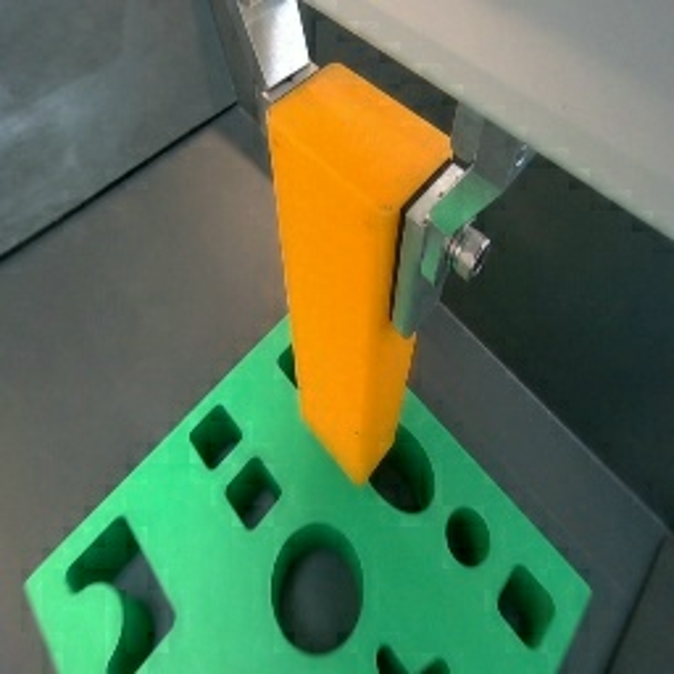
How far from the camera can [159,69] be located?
1.493 feet

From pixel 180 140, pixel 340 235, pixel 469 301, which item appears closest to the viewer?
pixel 340 235

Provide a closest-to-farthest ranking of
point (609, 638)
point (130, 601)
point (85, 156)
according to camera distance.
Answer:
1. point (130, 601)
2. point (609, 638)
3. point (85, 156)

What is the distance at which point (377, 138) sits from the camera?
0.12m

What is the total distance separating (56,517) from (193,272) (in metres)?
0.19

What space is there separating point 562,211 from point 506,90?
24.5 centimetres

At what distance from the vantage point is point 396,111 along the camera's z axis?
12.5 cm

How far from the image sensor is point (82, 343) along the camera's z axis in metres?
0.36

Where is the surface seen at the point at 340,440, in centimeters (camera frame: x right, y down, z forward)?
(0.6, 4.1, 21.5)

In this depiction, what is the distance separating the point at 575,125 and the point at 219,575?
23.6 cm

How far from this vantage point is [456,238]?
0.11m

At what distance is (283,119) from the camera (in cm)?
12.5

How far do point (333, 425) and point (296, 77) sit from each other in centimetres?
12.6

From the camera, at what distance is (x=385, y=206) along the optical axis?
0.354 feet

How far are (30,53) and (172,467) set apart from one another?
36.0cm

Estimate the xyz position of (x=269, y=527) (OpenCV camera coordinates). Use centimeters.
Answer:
(-3.6, 8.6, 24.6)

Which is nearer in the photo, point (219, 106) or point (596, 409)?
point (596, 409)

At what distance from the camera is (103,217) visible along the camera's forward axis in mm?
420

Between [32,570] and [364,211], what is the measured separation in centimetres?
30.9

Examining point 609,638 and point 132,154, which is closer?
point 609,638

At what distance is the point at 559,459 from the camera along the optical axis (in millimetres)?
315

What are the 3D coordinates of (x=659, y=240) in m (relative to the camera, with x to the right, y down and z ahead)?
(0.197, -0.043, 0.243)

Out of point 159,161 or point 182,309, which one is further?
point 159,161
